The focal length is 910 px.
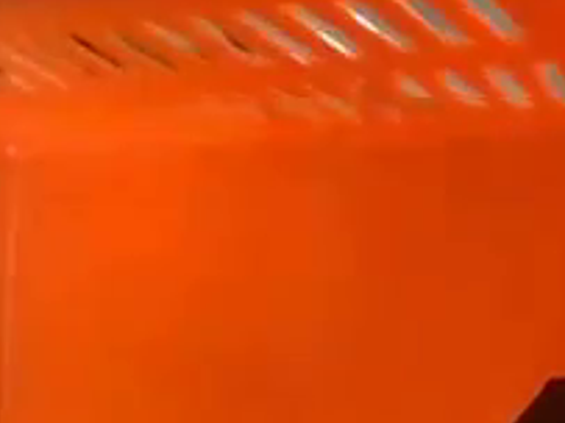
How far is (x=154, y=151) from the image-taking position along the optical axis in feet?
0.590

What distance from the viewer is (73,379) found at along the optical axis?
0.185 meters

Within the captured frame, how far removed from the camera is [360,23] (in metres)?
0.120

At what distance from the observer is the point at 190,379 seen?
0.173m

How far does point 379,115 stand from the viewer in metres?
0.154

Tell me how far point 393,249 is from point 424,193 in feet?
0.037

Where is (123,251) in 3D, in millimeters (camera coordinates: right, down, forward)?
(-29, 8, 182)

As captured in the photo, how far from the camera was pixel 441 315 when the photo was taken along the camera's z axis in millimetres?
152

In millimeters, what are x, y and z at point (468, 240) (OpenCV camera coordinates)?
(32, 5, 151)

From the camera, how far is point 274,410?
0.165 m

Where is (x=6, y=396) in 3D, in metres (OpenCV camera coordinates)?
(-0.053, 0.037, 0.192)

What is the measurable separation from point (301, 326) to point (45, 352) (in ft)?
0.181

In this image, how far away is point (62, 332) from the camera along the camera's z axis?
0.187 metres

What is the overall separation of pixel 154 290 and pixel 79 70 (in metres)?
0.046

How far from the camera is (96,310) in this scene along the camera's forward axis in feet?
0.604
